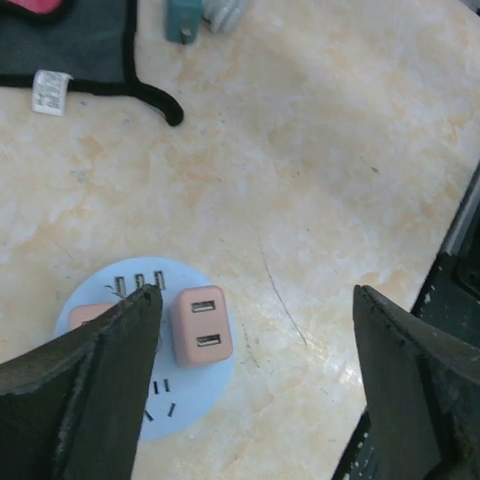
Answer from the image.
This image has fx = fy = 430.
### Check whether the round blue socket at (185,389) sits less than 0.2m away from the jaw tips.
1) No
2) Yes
2

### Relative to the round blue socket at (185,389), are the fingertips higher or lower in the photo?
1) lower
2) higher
2

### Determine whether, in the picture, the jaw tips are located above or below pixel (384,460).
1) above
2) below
1

